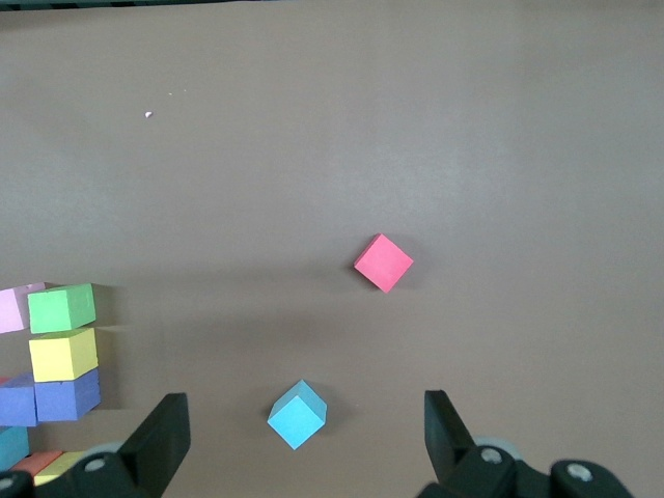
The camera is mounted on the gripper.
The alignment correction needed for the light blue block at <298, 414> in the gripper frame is 3.7 centimeters left and 22.1 centimeters down.
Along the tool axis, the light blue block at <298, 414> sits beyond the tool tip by 38.6 centimeters.
